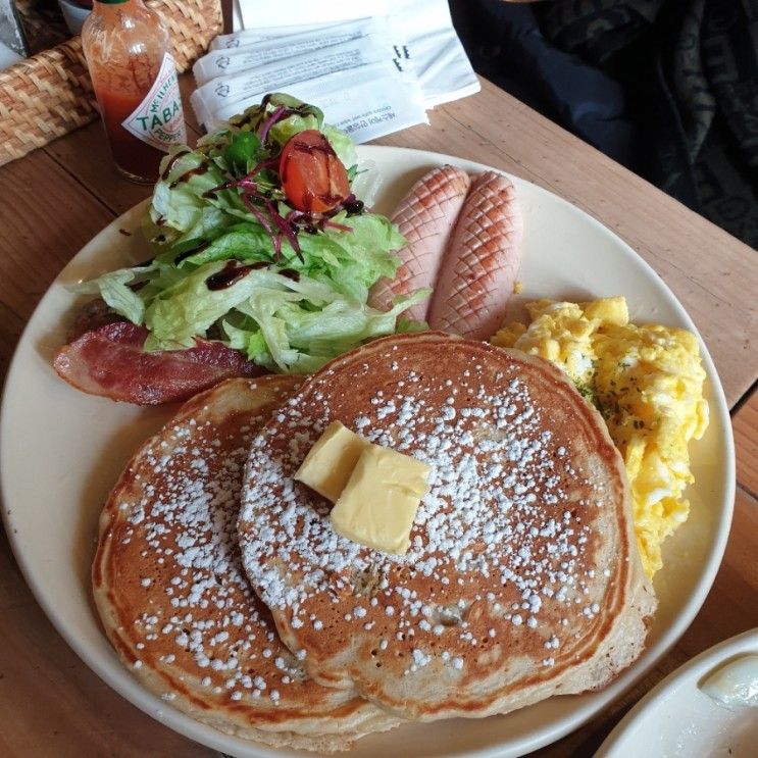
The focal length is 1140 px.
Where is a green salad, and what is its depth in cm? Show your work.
Position in the image: (263, 244)
Edge pixels: (83, 290), (383, 216)
Apparent size = √((383 - 83)² + (290 - 216)²) = 309 px
Physical size ≈ 12.1 cm
Distance from the camera = focal length × physical size / apparent size = 1140 × 12.1 / 309 = 44.6 cm
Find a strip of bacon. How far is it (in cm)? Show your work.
Position in the image: (145, 370)
Edge pixels: (53, 360), (263, 372)
Apparent size = √((263 - 53)² + (372 - 360)²) = 210 px
Physical size ≈ 8.1 cm
Distance from the camera = focal length × physical size / apparent size = 1140 × 8.1 / 210 = 44.0 cm
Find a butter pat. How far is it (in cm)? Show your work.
Position in the image: (381, 500)
Edge pixels: (362, 544), (401, 453)
Apparent size = √((401 - 362)² + (544 - 453)²) = 99 px
Physical size ≈ 3.2 cm
Distance from the camera = focal length × physical size / apparent size = 1140 × 3.2 / 99 = 36.8 cm
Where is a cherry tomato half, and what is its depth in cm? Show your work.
Position in the image: (312, 173)
Edge pixels: (298, 134), (326, 210)
Apparent size = √((326 - 298)² + (210 - 134)²) = 81 px
Physical size ≈ 3.1 cm
Distance from the camera = focal length × physical size / apparent size = 1140 × 3.1 / 81 = 43.6 cm
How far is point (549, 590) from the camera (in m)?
0.371
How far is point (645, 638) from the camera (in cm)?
38.0
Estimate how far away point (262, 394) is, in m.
0.419
